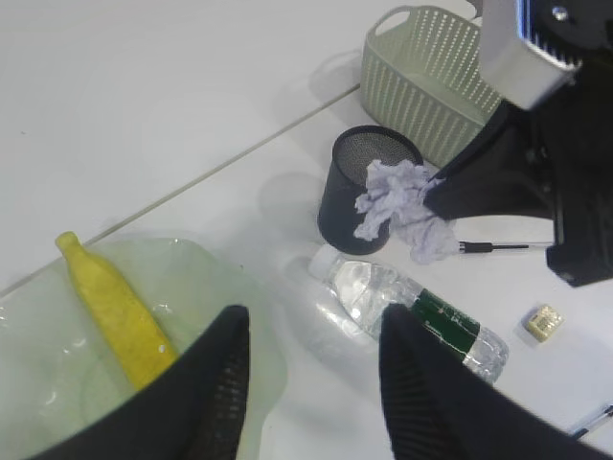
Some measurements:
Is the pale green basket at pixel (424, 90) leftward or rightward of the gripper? Right
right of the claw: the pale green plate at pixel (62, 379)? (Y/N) N
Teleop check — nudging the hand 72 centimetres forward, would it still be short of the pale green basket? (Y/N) N
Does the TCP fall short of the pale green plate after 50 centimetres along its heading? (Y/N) N
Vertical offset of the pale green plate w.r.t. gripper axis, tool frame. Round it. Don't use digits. Down: eighteen centimetres
